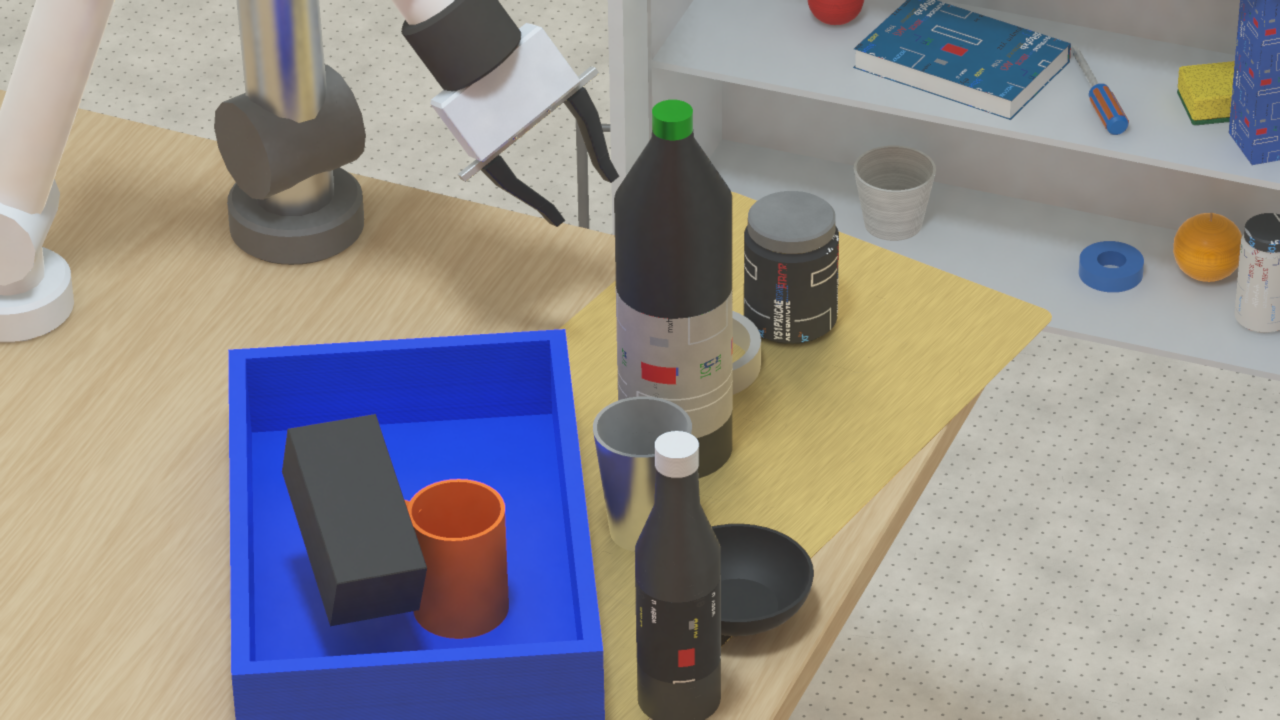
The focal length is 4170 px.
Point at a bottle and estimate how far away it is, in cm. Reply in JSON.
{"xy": [678, 592], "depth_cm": 289.6}
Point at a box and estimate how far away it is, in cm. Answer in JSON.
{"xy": [353, 520], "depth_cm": 297.2}
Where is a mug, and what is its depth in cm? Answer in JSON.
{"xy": [461, 558], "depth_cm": 299.9}
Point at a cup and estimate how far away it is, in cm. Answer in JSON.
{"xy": [632, 459], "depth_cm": 305.8}
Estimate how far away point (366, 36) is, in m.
4.982
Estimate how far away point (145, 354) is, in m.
3.332
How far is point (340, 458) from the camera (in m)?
3.002
